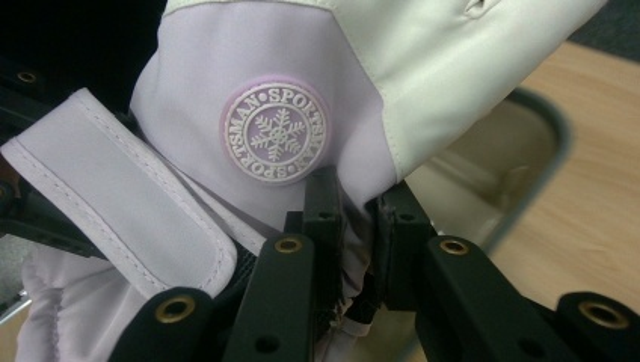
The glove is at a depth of 8 centimetres.
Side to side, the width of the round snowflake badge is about 3 centimetres.
